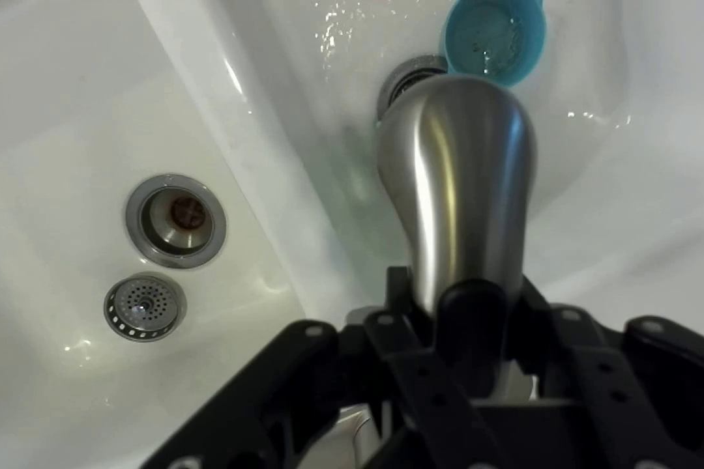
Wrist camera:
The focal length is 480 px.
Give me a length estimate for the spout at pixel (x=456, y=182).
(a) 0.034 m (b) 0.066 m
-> b
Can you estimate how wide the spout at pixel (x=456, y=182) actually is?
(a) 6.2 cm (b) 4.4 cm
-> b
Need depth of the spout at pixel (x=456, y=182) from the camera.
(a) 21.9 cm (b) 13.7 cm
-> b
